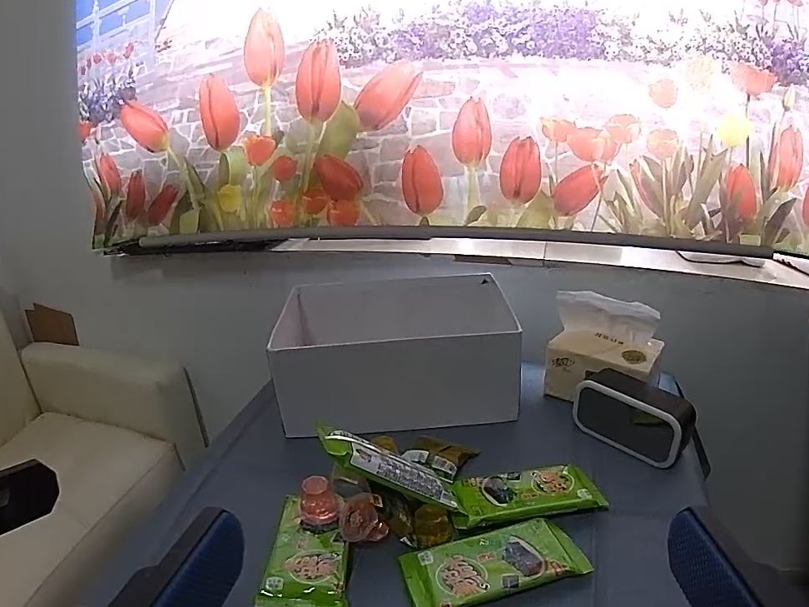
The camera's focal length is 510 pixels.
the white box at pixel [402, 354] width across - 0.283 meters
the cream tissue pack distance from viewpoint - 0.618 meters
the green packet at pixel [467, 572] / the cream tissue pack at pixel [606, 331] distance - 0.353 meters
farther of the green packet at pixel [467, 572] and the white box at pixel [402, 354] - the white box
